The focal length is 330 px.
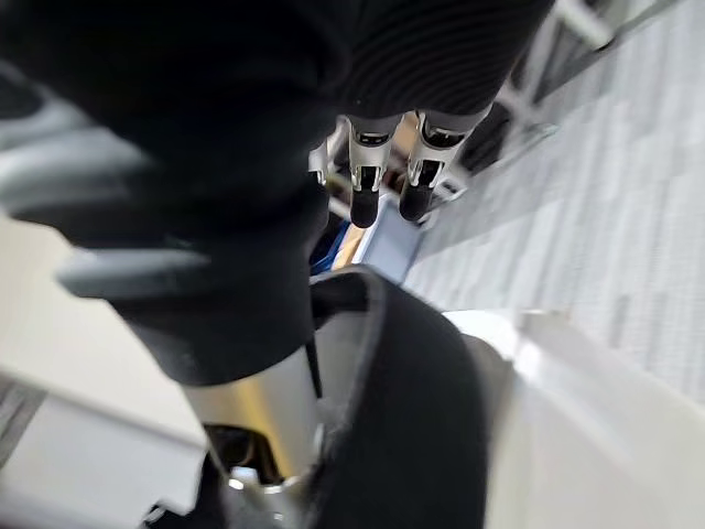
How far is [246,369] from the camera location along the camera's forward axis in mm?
60

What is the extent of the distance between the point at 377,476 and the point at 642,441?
4.06 inches

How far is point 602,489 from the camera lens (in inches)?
4.00

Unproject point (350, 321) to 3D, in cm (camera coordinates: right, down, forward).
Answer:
(0.5, 2.0, 15.0)

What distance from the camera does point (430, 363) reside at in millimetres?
101

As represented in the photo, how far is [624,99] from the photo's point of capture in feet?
3.128

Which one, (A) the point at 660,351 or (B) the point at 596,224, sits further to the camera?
(B) the point at 596,224

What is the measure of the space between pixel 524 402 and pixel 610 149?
1.137m

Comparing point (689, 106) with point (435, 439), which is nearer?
point (435, 439)

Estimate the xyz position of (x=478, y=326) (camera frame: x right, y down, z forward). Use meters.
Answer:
(0.057, 0.021, 0.137)

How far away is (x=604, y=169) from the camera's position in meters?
0.913

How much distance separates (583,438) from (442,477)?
0.059 meters

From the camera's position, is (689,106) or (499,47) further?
(689,106)

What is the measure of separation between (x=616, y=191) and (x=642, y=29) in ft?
1.996

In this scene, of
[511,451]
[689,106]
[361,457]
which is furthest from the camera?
[689,106]

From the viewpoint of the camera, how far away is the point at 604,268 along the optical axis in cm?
78.4

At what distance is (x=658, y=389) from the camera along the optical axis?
127 millimetres

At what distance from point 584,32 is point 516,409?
1.555 metres

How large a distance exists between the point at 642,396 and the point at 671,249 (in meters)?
0.786

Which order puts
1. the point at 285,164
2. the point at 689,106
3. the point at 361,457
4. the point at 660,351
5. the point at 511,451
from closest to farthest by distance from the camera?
the point at 285,164
the point at 361,457
the point at 511,451
the point at 660,351
the point at 689,106

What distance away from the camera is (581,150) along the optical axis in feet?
3.365

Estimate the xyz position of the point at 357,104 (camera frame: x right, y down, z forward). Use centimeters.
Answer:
(0.4, -3.7, 7.2)

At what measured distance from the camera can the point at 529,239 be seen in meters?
1.058
